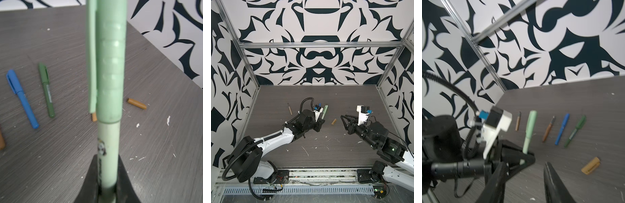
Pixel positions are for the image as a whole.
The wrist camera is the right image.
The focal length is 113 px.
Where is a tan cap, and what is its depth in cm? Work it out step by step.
Pixel: (590, 166)
Edge pixels: (583, 173), (599, 159)
Size in the image = sqrt((599 - 583)^2 + (173 - 159)^2) = 21 px
Actual size ≈ 5.7 cm
Distance from the camera = focal length * actual size / size in the image = 113 * 5.7 / 21 = 30.7 cm
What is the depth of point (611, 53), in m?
0.495
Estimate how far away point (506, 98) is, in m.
0.862
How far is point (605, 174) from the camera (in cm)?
30.0
